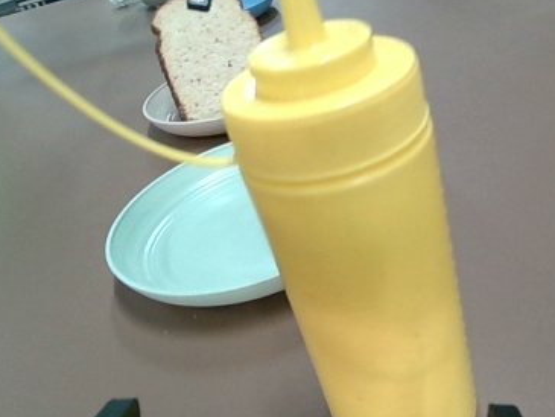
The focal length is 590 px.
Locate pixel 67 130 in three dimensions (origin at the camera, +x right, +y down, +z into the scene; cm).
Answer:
(-24.2, -9.2, 72.1)

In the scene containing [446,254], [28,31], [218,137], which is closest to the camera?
[446,254]

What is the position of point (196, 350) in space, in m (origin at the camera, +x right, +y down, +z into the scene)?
(-0.044, 0.080, 0.339)

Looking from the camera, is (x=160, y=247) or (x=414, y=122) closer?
(x=414, y=122)

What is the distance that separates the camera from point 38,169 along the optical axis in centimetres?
64.2

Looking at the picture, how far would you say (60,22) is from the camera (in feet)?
4.448

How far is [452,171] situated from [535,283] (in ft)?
0.442

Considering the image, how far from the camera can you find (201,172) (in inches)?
19.37

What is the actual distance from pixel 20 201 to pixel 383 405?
0.471 metres

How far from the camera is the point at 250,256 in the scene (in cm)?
39.2

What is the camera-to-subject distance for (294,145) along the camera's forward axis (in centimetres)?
15.9

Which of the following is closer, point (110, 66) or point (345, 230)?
point (345, 230)

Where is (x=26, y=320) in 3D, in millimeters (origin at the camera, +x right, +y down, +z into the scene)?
(-165, 74, 415)

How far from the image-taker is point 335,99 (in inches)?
6.20

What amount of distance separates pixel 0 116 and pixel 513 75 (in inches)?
26.35

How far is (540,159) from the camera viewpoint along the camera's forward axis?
397mm

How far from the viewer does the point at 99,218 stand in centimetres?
51.0

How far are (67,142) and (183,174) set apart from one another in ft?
0.835

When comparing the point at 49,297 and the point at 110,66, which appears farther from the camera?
the point at 110,66

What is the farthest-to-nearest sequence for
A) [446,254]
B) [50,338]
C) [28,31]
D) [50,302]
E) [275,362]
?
[28,31] → [50,302] → [50,338] → [275,362] → [446,254]

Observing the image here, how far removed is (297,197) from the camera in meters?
0.168

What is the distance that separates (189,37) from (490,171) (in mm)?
332

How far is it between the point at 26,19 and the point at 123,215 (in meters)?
1.271
